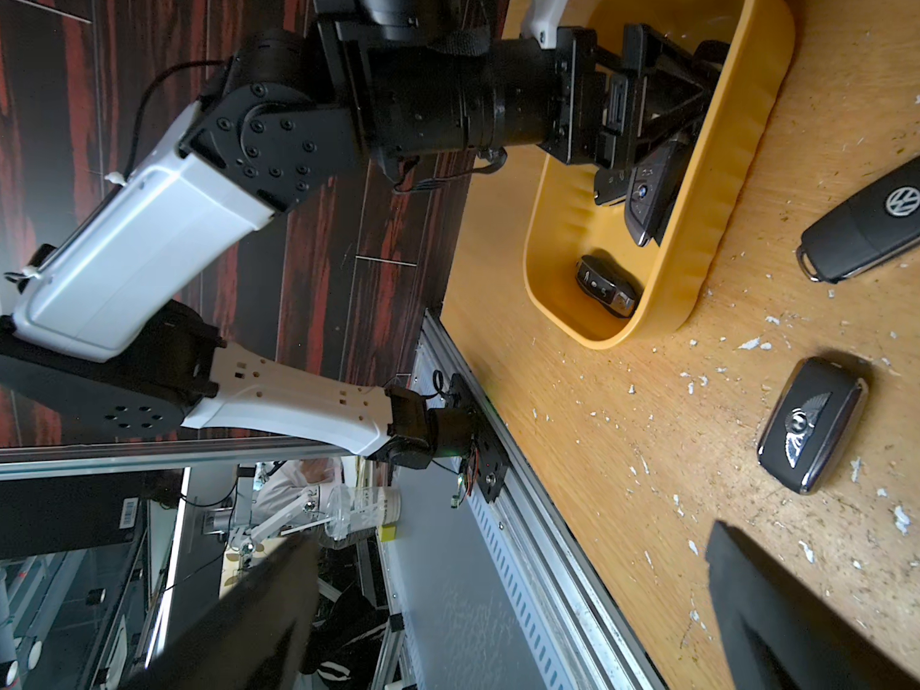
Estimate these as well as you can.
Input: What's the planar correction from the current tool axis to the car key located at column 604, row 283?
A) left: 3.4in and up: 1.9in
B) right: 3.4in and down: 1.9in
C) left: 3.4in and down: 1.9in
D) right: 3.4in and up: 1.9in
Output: B
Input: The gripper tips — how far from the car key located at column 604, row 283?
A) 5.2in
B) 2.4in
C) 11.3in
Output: C
